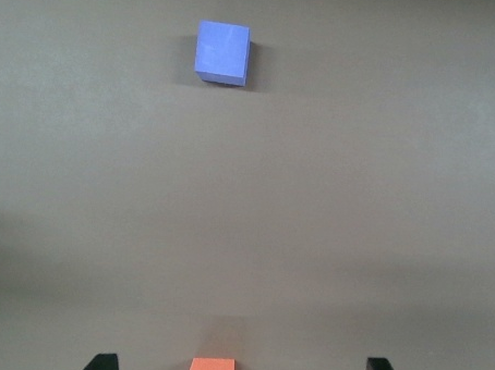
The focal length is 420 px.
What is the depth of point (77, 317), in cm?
59.6
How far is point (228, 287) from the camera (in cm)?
60.1
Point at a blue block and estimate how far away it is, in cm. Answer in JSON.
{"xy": [224, 41], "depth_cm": 50.3}
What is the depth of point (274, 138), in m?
0.578
